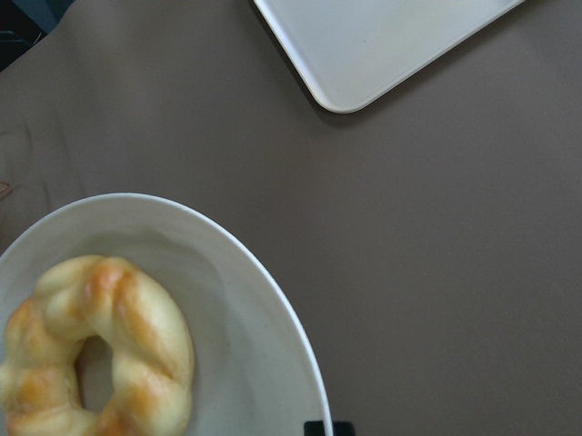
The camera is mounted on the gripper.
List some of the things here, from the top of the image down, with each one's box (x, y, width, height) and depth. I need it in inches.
- white tray: [255, 0, 269, 113]; 15.6 in
- braided bread ring: [0, 256, 194, 180]; 7.7 in

